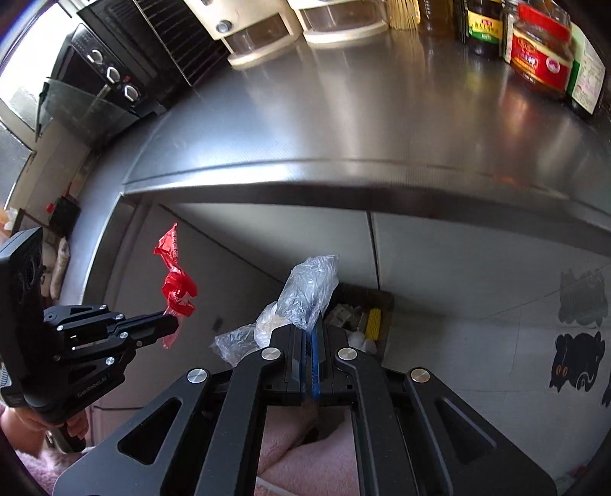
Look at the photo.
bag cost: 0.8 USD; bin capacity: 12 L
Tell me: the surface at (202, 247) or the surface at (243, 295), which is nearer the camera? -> The surface at (202, 247)
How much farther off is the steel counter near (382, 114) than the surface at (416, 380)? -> Around 99 mm
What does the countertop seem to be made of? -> It seems to be made of shiny metal, like stainless steel.
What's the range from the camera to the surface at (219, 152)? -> Around 210 mm
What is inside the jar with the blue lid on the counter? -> The jar's lid is red, not blue.
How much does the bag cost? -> 0.8 USD
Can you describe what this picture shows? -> Black grippers are being used in a kitchen, one holding a crumpled plastic bag and another holding a red wrapper, near a counter with an oven and jars on it.
